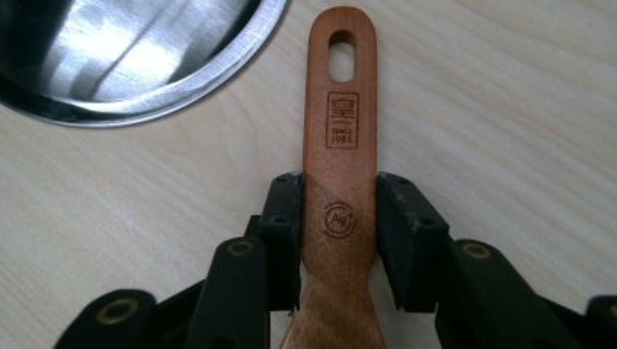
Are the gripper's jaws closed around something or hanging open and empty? The jaws are closed in on either side of a wooden handle.
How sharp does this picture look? Fairly clear, a little soft
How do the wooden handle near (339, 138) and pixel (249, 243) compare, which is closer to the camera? pixel (249, 243)
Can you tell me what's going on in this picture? A black robotic gripper has its jaws on either side of a brown wooden utensil handle with stamped markings, above a light wood-grain surface with a shiny metal container partly visible at the upper left.
